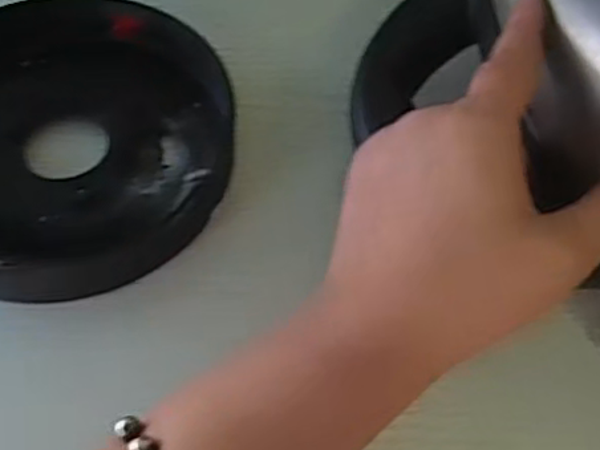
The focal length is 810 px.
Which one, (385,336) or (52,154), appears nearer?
(385,336)

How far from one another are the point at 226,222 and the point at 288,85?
0.262ft

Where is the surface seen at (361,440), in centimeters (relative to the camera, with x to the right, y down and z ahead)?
(1.8, 6.5, 25.0)

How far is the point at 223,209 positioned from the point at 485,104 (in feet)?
0.471

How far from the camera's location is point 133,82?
1.259ft

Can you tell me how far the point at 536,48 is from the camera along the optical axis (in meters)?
0.273

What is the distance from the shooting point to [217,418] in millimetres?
237

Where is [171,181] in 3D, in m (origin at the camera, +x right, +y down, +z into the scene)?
(-0.057, -0.020, 0.359)

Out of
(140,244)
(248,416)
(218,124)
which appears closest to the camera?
(248,416)

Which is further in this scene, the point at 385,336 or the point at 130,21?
the point at 130,21

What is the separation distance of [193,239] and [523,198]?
6.04 inches

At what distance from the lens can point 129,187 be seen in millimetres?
355

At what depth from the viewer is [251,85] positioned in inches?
15.35

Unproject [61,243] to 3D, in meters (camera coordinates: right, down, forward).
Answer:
(-0.097, 0.007, 0.331)

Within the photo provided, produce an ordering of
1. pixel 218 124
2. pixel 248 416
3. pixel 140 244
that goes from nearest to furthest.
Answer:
pixel 248 416, pixel 140 244, pixel 218 124

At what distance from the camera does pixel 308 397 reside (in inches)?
9.50

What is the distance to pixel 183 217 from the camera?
0.346m

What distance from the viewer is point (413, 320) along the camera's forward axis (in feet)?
0.805

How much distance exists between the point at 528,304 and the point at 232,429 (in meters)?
0.095

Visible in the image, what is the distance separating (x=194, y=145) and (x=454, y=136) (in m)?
0.159

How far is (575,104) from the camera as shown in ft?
0.888

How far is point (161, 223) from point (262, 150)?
60 millimetres
